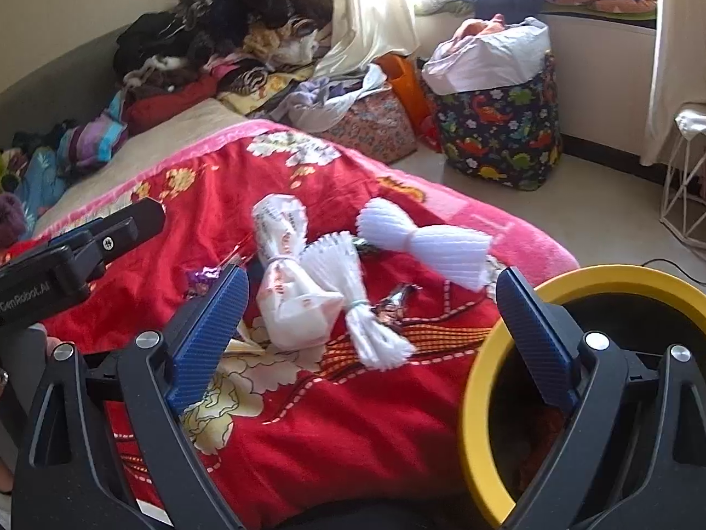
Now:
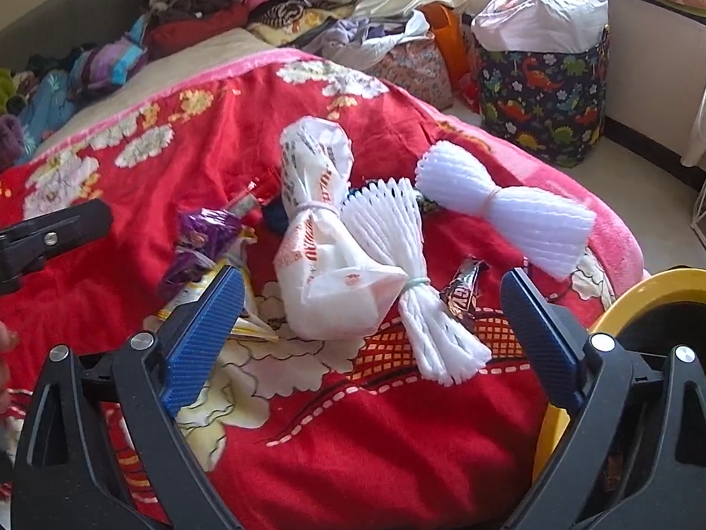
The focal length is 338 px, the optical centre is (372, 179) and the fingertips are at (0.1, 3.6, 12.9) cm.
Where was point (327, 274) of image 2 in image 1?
[290, 301]
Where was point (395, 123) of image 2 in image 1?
[344, 185]
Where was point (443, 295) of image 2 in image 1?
[374, 309]
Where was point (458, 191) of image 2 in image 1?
[386, 236]
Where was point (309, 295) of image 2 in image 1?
[280, 316]
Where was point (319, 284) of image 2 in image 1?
[286, 308]
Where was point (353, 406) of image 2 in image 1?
[319, 392]
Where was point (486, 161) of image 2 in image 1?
[412, 208]
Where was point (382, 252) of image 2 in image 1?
[330, 284]
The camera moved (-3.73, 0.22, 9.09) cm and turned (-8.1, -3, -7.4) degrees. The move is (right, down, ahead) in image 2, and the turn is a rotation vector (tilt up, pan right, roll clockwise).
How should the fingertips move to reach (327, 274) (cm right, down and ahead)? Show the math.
In image 1: (290, 301)
Lens distortion: too large to triangulate
Depth by eye ≈ 17.0 cm
Right of the camera = (x − centre x) × depth ÷ focal length = (327 − 372) × 17.0 ÷ 338 = -2.3 cm
Down from the camera = (y − centre y) × depth ÷ focal length = (274 − 179) × 17.0 ÷ 338 = 4.8 cm
Offset = (right, down, depth) − fingertips = (-2.3, 4.8, 17.0) − (0.1, 3.6, 12.9) = (-2.4, 1.2, 4.1) cm
Is that point where the fingertips would close? no
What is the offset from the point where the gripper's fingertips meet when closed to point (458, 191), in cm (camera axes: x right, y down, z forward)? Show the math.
In image 1: (386, 236)
Lens distortion: small
Without the rotation = (386, 236) rotated by (8.1, 3, 7.4) degrees = (399, 190)
Shift in x = 399 − 458 = -59 px
Pixels from centre = 399 − 372 = 27 px
Depth = (focal length × move right − pixels from centre × move ahead) ÷ shift = (338 × (-3.73) − 27 × 9.09) ÷ (-59) = (-1260.74 − 245.43) ÷ (-59) = -1506.17 ÷ (-59) = 25.5 cm
Right of the camera = (x − centre x) × depth ÷ focal length = (458 − 372) × 25.5 ÷ 338 = 6.5 cm
Down from the camera = (y − centre y) × depth ÷ focal length = (191 − 179) × 25.5 ÷ 338 = 0.9 cm
Offset = (right, down, depth) − fingertips = (6.5, 0.9, 25.5) − (0.1, 3.6, 12.9) = (6.4, -2.7, 12.6) cm
Is that point where the fingertips would close? no
